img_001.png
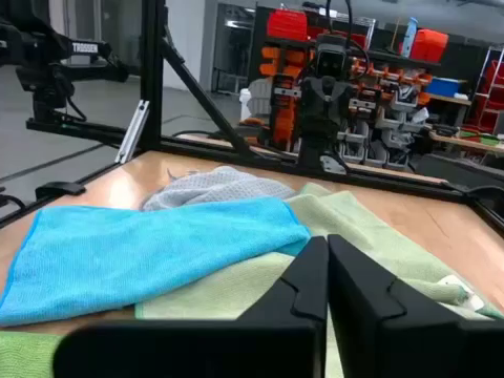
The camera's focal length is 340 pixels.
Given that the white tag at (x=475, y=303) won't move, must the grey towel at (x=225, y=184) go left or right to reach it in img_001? Right
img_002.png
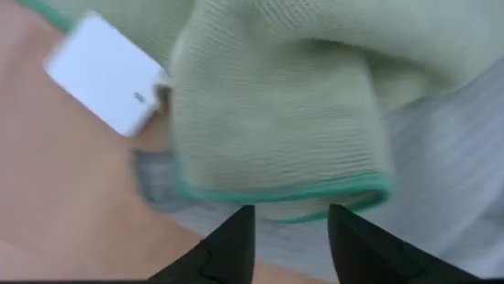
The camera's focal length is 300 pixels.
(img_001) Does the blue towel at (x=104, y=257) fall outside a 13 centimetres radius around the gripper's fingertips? Yes
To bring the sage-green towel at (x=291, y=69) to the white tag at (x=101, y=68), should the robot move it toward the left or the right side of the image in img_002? Left
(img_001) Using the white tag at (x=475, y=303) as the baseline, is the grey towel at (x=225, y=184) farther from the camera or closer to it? Farther
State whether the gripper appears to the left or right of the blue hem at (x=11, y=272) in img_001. Right
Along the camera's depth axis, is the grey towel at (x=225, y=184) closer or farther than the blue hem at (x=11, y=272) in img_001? Farther
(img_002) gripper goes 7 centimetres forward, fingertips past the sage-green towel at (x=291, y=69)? Yes
